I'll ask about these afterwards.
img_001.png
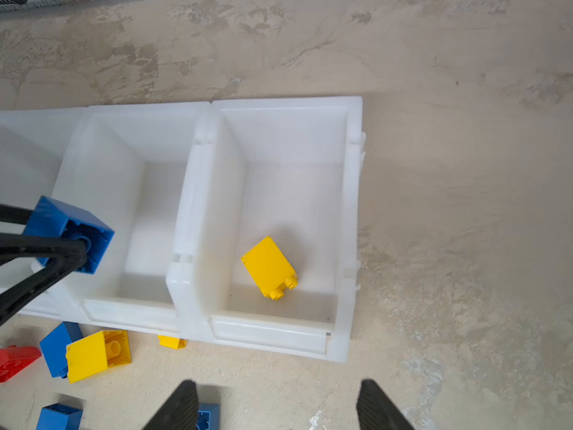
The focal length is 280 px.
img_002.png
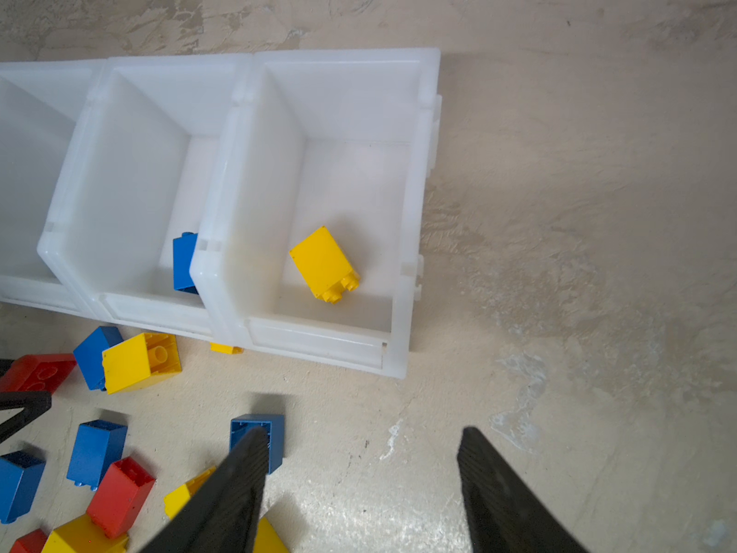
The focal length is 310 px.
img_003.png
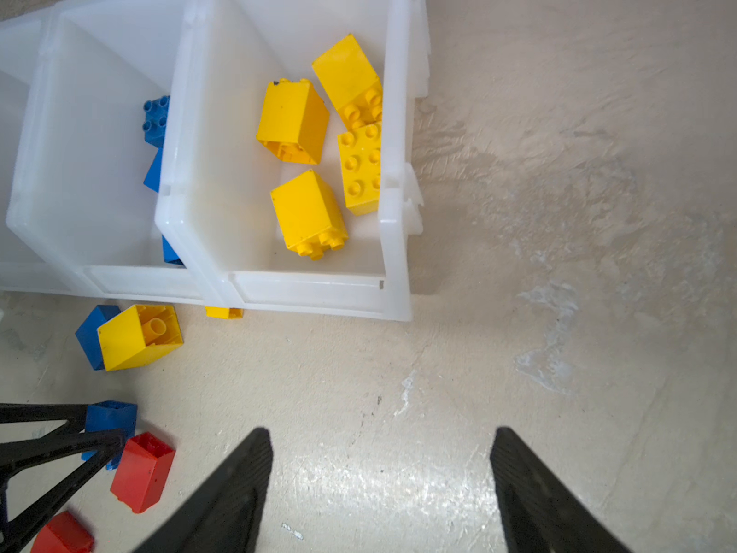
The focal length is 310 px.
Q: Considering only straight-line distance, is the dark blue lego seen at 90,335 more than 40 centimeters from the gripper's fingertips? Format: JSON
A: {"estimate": false}
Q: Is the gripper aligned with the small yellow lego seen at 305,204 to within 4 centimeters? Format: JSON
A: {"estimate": false}
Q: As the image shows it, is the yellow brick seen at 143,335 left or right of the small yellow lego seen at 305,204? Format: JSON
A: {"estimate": "left"}
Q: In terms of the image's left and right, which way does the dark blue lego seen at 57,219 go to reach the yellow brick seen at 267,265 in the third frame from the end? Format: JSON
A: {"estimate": "right"}
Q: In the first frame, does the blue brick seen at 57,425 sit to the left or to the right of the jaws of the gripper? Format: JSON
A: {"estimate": "left"}
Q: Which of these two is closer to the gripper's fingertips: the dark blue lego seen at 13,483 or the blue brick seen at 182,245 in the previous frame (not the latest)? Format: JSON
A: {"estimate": "blue brick"}
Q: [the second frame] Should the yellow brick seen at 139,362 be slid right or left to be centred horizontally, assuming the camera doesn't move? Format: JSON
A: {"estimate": "right"}
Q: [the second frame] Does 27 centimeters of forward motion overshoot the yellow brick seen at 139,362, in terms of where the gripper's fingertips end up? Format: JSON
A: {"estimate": true}
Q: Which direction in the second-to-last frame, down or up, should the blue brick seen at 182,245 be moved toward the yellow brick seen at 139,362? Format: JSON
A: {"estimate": "down"}
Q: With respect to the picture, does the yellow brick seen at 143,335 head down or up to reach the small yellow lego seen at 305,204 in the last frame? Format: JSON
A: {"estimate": "up"}
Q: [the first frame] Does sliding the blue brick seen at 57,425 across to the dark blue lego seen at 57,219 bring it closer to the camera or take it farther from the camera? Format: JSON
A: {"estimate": "closer"}
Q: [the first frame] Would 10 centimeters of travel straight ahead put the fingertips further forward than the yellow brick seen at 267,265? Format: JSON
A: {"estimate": false}
